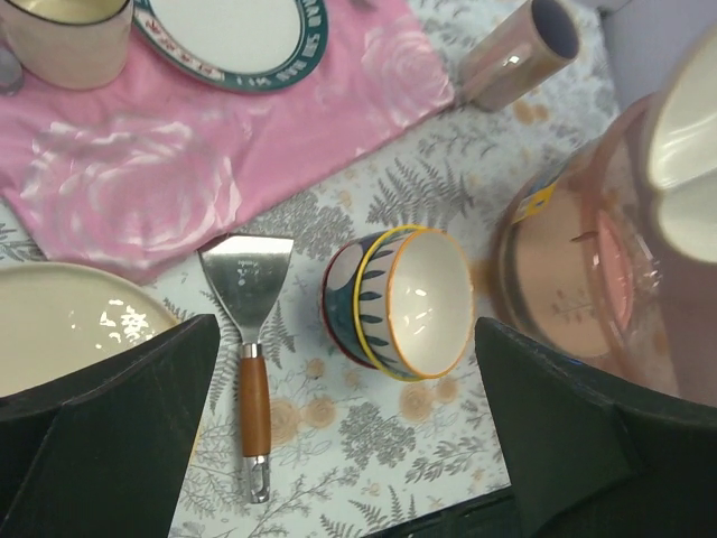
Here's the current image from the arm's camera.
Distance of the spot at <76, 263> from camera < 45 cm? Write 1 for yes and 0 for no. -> 1
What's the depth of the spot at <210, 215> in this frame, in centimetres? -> 35.4 cm
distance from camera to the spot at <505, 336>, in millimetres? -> 122 mm
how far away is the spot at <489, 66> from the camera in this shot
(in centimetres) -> 50.3 cm
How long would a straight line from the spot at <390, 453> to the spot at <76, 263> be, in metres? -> 0.317 m
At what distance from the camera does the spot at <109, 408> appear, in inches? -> 3.2 in
